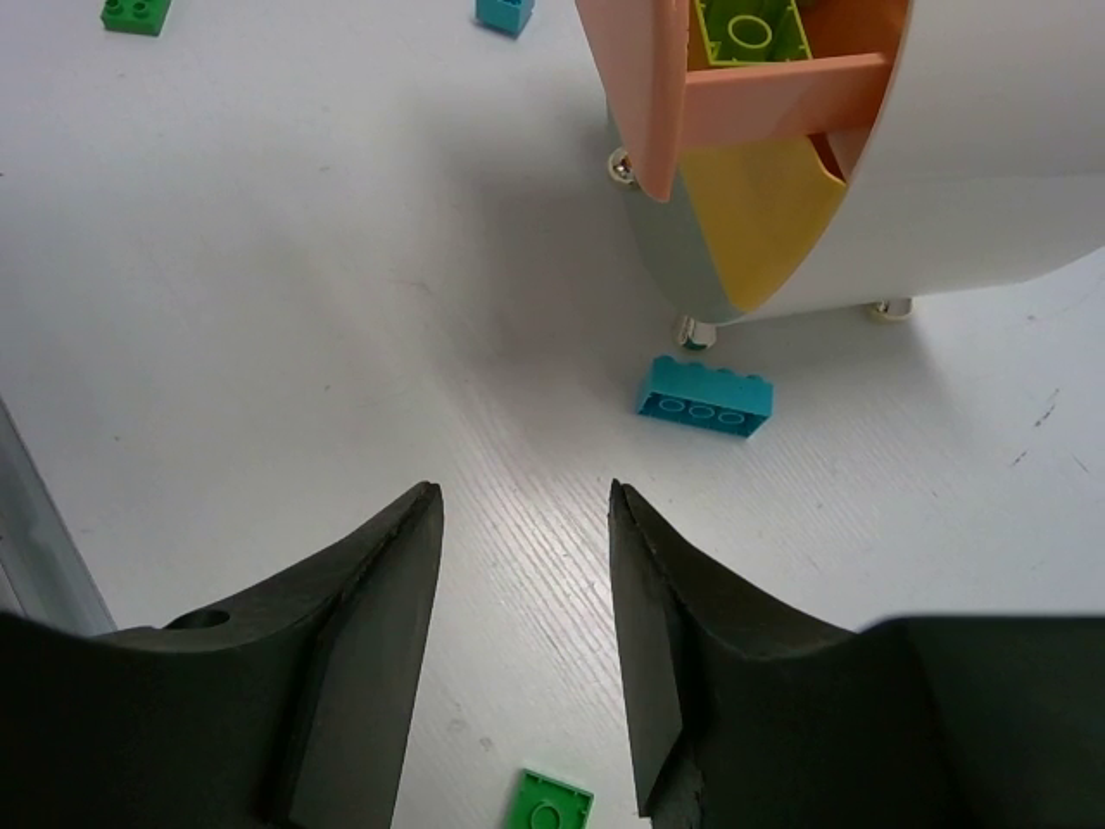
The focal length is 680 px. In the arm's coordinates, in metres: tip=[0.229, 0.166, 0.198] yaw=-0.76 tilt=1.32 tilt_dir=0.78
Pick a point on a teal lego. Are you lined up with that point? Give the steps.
Teal lego: at (727, 401)
Spot straight below the gripper: (489, 622)
Offset right in the picture ~ 0.113 m
Offset up in the picture ~ 0.106 m
Picture right, in the arm's axes = (cos(yaw), sin(yaw)) = (cos(-0.76), sin(-0.76)) = (0.725, -0.689)
Picture up, in the arm's axes = (-sin(yaw), cos(yaw)) = (0.689, 0.725)
Move = offset right * picture right + offset up * picture up = 0.113 * (0.725, -0.689) + 0.106 * (0.689, 0.725) = (0.155, -0.001) m
Goal = tip + move = (0.229, 0.166) + (0.155, -0.001) = (0.384, 0.165) m
Length of the move = sqrt(0.155**2 + (-0.001)**2) = 0.155 m
Lined up (within 0.02 m)? 0.155 >= 0.02, so no
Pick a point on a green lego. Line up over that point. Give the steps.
Green lego: at (546, 803)
Spot straight below the gripper: (489, 622)
Offset right in the picture ~ 0.027 m
Offset up in the picture ~ -0.075 m
Picture right, in the arm's axes = (cos(yaw), sin(yaw)) = (cos(-0.76), sin(-0.76)) = (0.725, -0.689)
Picture up, in the arm's axes = (-sin(yaw), cos(yaw)) = (0.689, 0.725)
Move = offset right * picture right + offset up * picture up = 0.027 * (0.725, -0.689) + (-0.075) * (0.689, 0.725) = (-0.032, -0.073) m
Goal = tip + move = (0.229, 0.166) + (-0.032, -0.073) = (0.197, 0.093) m
Length of the move = sqrt((-0.032)**2 + (-0.073)**2) = 0.080 m
Lined up before the move (within 0.02 m)? 0.080 >= 0.02, so no
